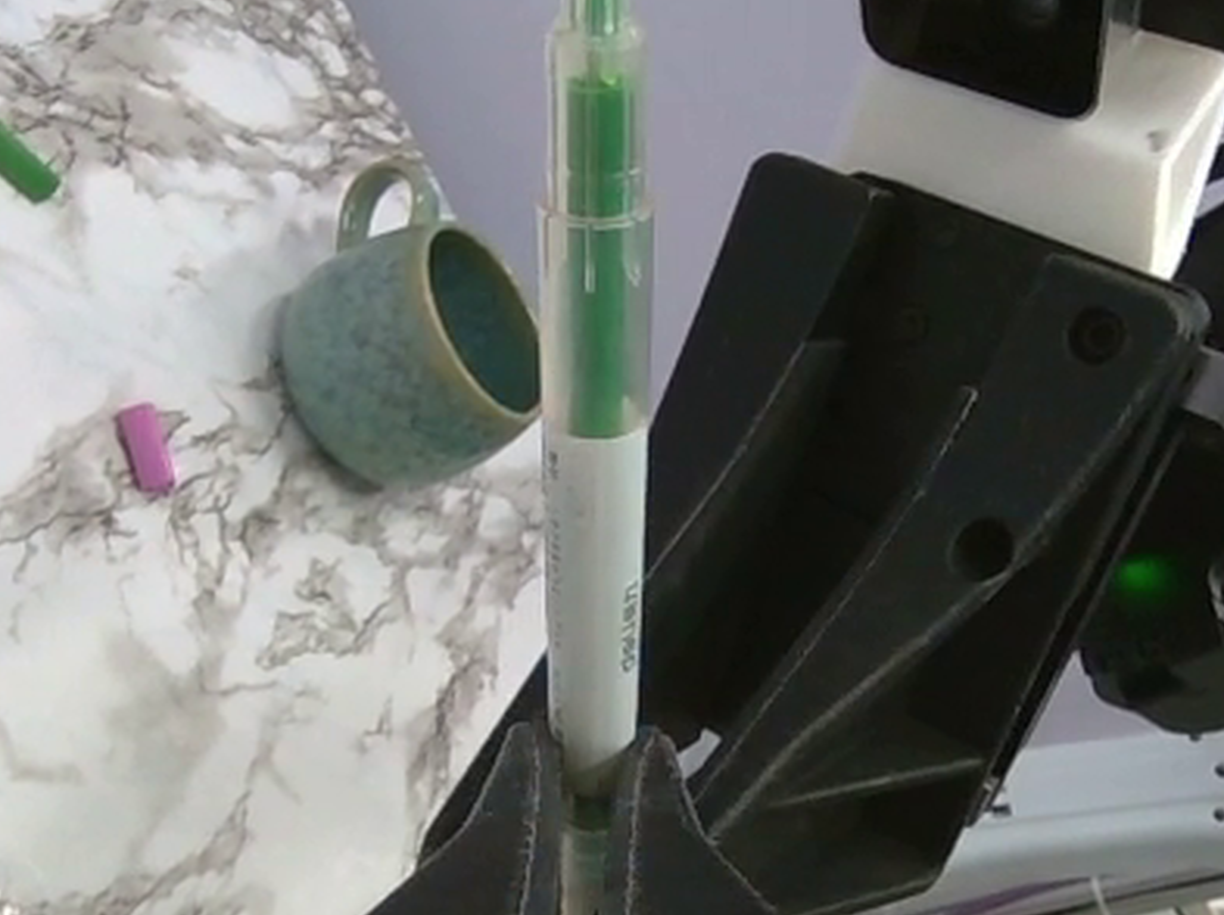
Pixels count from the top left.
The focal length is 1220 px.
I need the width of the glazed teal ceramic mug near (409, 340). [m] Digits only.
0.115
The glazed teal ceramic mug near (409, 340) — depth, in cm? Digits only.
48.4
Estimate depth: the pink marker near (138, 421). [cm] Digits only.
43.5
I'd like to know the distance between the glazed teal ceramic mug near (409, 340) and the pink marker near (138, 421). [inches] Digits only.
4.2
